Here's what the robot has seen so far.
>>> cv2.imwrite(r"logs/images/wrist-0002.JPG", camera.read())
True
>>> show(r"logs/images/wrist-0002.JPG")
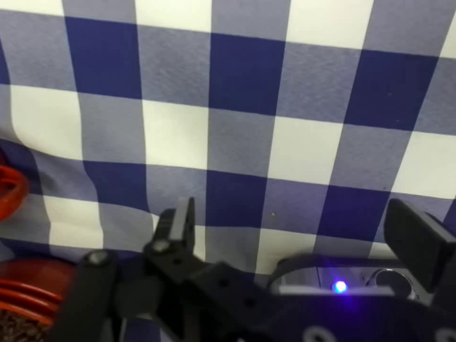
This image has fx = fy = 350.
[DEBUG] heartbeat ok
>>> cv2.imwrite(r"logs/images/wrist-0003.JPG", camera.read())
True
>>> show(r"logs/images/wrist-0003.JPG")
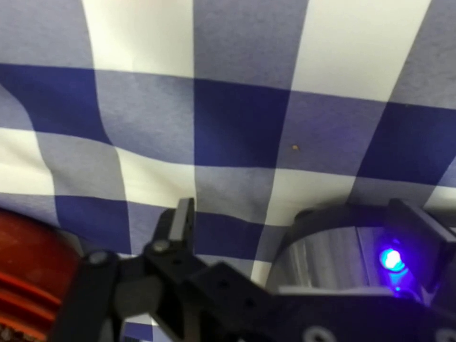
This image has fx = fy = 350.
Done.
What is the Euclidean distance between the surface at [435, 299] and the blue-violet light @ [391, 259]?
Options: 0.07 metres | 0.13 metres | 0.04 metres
0.07 metres
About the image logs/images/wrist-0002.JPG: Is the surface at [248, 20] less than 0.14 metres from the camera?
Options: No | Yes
No
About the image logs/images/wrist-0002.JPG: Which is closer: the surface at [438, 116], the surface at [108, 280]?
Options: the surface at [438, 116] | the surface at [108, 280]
the surface at [108, 280]
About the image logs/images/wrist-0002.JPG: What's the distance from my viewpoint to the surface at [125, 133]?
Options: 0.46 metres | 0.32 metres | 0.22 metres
0.22 metres
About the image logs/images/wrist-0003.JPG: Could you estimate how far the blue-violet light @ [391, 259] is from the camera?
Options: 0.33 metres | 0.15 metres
0.15 metres
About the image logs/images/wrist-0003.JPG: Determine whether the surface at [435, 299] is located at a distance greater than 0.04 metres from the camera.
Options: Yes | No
Yes
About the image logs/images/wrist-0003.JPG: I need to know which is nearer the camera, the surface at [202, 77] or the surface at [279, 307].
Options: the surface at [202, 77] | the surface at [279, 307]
the surface at [279, 307]
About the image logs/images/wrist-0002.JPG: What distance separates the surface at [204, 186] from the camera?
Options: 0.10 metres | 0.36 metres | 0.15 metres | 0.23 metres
0.23 metres
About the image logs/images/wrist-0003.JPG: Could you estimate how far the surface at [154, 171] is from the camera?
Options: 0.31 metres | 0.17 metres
0.17 metres
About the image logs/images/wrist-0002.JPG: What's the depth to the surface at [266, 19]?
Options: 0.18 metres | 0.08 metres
0.18 metres
